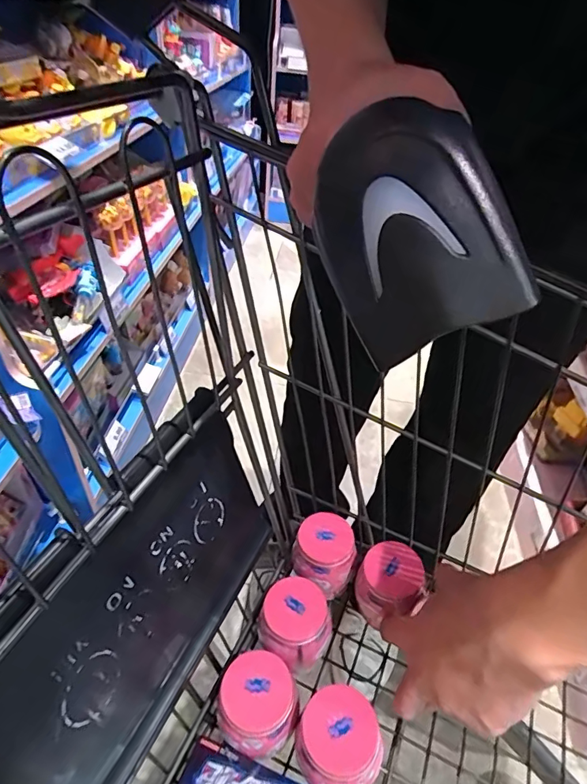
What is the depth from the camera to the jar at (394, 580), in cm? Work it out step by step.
Edges: (379, 543), (379, 629)
Real size across the line of sight ~ 8.1 cm
Size in the image = 629 - 543 = 86 px
Focal length ~ 450 px
Depth = focal length * real size / size in the image = 450 * 8.1 / 86 = 42.4 cm
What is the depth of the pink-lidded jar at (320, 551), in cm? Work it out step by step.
Edges: (328, 512), (328, 600)
Real size across the line of sight ~ 8.9 cm
Size in the image = 600 - 512 = 88 px
Depth = focal length * real size / size in the image = 450 * 8.9 / 88 = 45.5 cm
